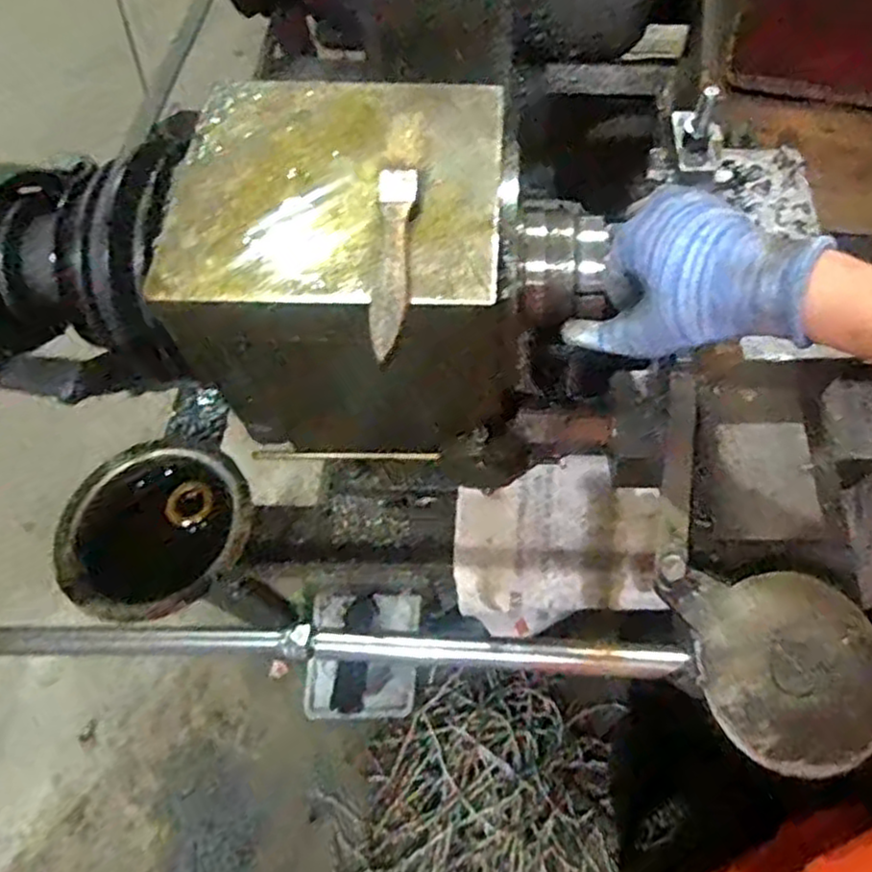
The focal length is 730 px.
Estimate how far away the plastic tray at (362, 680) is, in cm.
59.4
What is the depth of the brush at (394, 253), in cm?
36.9
